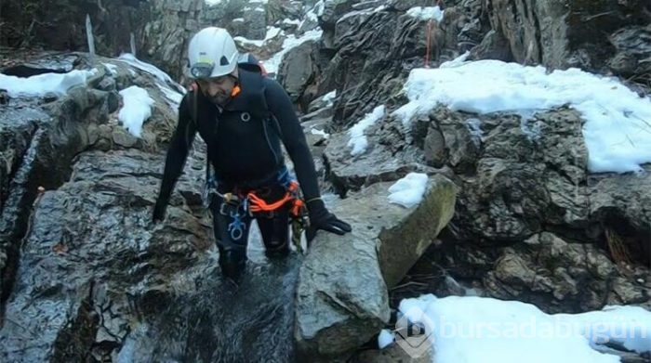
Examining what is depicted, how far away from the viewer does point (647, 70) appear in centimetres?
568

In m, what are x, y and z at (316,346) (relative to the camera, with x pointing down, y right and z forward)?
(1.15, -0.06, 3.50)

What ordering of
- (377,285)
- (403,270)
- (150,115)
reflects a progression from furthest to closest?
1. (150,115)
2. (403,270)
3. (377,285)

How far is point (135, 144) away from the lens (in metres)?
7.43

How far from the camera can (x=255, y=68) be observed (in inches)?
160

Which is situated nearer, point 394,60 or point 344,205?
point 344,205

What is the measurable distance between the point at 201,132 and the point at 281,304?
1.71 metres

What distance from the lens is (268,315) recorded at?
451 cm

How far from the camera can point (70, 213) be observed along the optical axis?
5312 millimetres

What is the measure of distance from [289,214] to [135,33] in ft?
32.4

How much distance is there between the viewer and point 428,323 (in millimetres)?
3938

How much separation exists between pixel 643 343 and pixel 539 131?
2.31 meters

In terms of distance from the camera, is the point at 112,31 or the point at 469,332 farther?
the point at 112,31

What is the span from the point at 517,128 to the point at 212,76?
323 centimetres

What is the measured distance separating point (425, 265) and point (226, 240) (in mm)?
1968

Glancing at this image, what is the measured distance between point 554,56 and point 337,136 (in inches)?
136

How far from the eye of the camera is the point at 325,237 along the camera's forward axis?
13.7 feet

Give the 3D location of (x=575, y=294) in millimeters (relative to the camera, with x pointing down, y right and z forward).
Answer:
(1021, 2247, 4555)

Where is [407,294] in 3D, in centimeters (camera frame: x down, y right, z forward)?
(103, 74, 458)

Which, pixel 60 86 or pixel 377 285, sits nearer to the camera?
pixel 377 285

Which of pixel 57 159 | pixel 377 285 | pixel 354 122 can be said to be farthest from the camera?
pixel 354 122

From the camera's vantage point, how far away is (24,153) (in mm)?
5594

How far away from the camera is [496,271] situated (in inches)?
192
